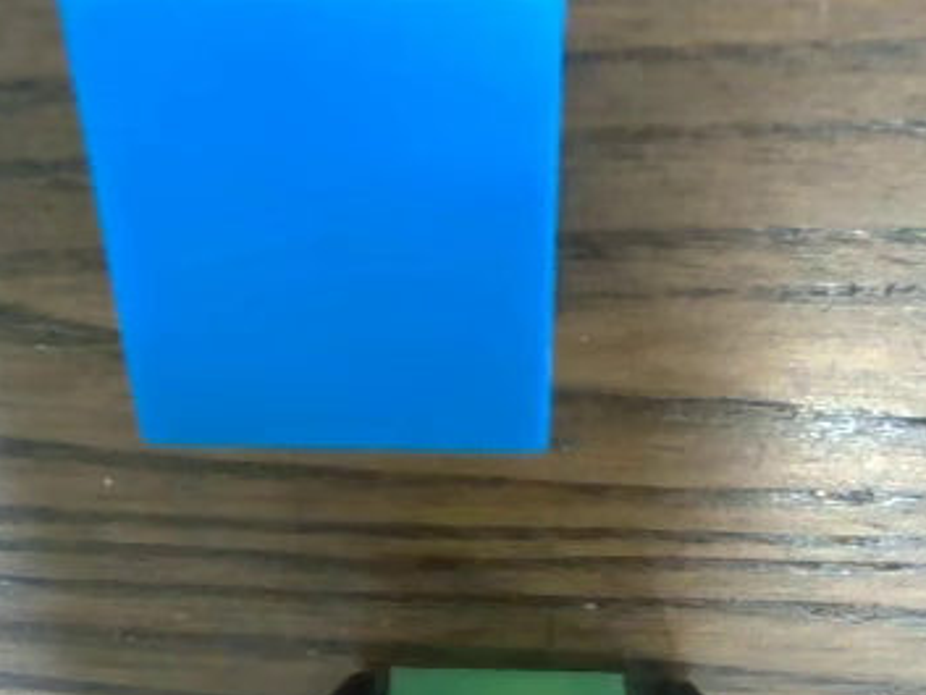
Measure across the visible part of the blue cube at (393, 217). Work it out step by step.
Physical size: about 2.5 cm
Endpoints: (102, 216), (556, 219)
Size in the image = sqrt((556 - 102)^2 + (219 - 216)^2) = 454 px
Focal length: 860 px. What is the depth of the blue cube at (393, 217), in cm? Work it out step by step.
Distance from the camera = focal length * physical size / size in the image = 860 * 2.5 / 454 = 4.7 cm
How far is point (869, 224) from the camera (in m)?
0.074
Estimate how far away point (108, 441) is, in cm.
8.4
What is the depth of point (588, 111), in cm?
7.1
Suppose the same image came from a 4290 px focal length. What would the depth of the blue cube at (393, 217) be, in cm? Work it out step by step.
Distance from the camera = focal length * physical size / size in the image = 4290 * 2.5 / 454 = 23.6 cm
